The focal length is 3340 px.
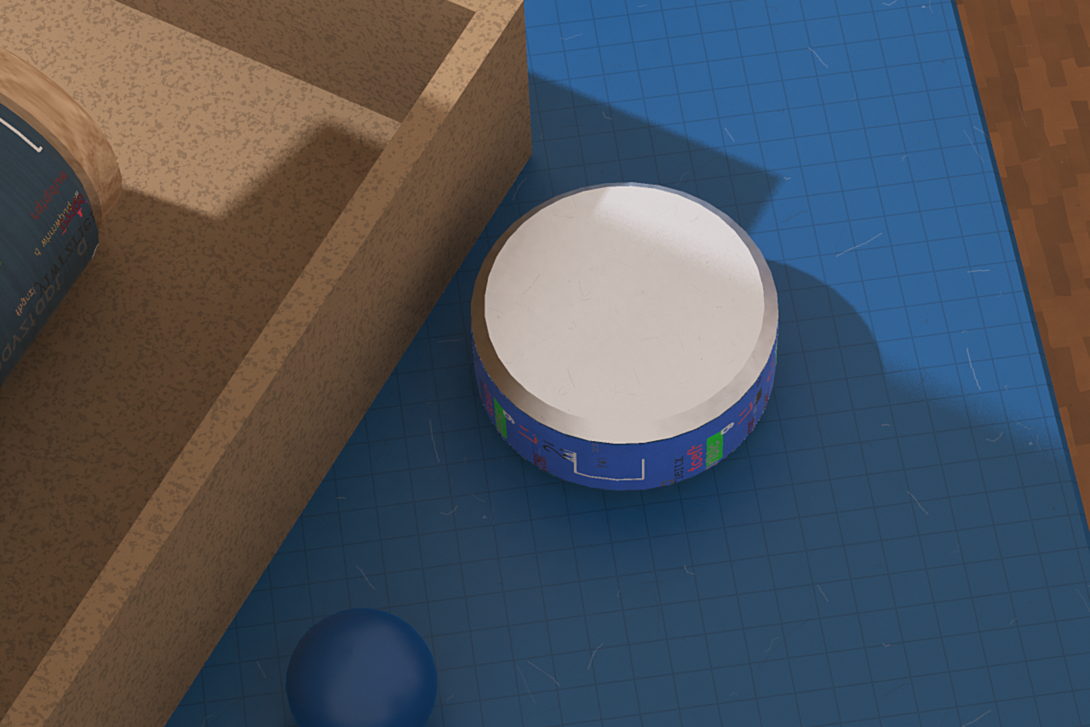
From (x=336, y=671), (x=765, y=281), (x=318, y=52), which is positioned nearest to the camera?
(x=336, y=671)

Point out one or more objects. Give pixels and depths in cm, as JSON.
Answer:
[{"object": "ball", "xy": [361, 672], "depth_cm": 85.9}]

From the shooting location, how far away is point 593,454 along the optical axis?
907 mm

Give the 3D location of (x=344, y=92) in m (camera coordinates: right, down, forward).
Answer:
(-0.060, -0.081, 0.993)

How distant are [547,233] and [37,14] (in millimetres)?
190

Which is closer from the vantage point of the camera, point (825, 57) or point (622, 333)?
point (622, 333)

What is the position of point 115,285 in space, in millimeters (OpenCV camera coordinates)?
(-124, -22, 964)

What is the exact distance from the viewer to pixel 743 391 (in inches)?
35.72

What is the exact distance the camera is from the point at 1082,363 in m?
1.978

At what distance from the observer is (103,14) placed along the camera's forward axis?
101.5 cm

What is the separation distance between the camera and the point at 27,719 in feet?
2.673

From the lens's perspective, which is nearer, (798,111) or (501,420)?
(501,420)

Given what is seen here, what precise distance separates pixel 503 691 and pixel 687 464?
0.266 feet

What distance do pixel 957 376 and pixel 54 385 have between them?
25.6 cm

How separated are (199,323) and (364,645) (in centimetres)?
13.7

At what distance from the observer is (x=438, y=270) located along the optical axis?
95.1 cm

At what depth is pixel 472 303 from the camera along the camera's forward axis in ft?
3.033

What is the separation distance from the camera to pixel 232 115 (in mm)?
994
